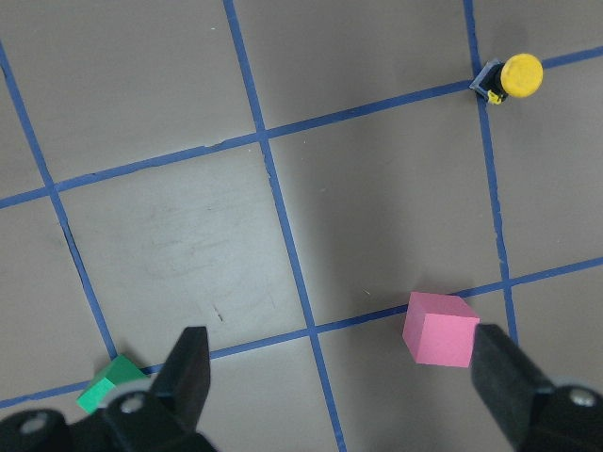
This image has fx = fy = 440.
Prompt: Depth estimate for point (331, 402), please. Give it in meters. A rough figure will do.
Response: 0.55 m

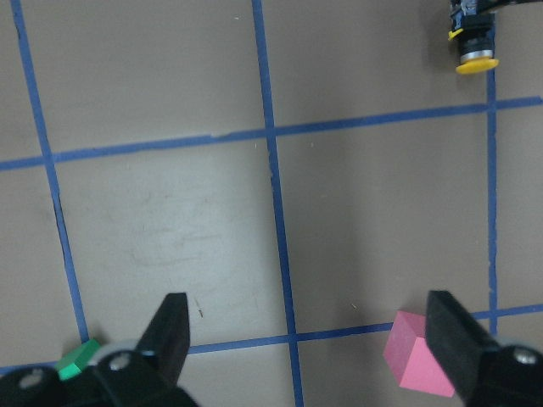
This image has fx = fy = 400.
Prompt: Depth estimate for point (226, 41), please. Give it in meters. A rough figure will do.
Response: 0.40 m

